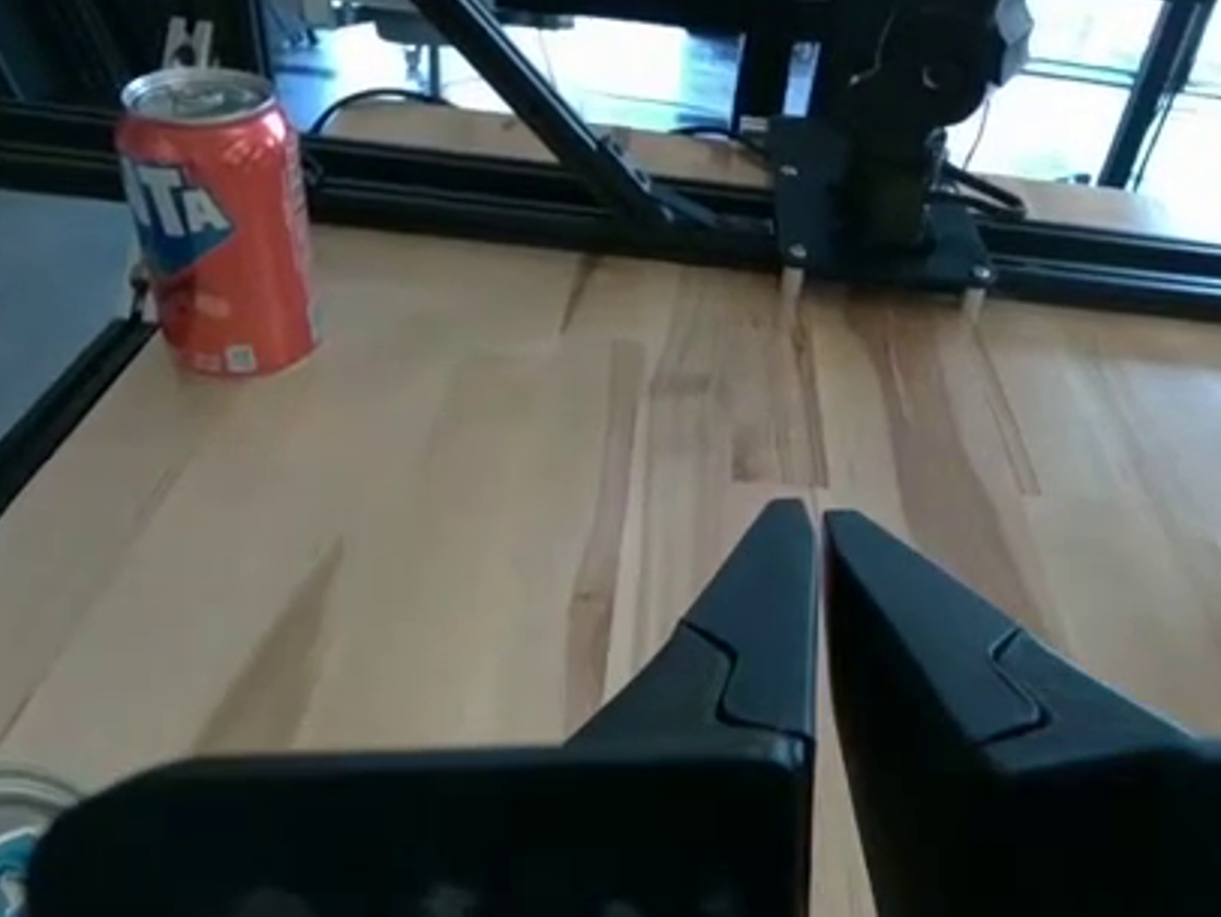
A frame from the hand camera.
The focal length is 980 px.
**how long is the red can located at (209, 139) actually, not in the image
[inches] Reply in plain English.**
Around 5.1in long.

